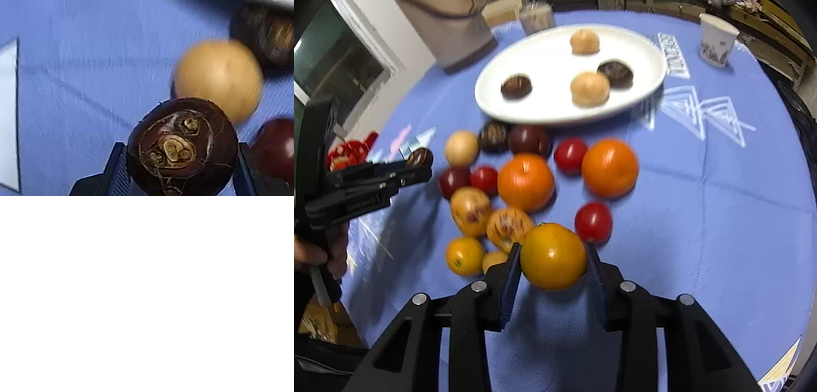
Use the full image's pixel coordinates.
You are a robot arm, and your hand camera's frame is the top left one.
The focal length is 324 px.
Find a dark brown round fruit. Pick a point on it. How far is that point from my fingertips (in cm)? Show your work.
Where the fingertips would meet: at (181, 154), depth ≈ 13.1 cm
Dark brown round fruit: at (176, 175), depth ≈ 10.5 cm
Forward = object depth − fingertip depth = 10.5 − 13.1 = -2.6 cm
Right of the fingertips ≈ -0.2 cm
Down from the fingertips ≈ 0.1 cm
Distance = √(forward² + right² + down²) = √((-2.6)² + (-0.2)² + 0.1²) = 2.6 cm
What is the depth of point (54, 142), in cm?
16.1
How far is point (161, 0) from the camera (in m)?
0.20
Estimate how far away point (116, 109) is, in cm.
17.2
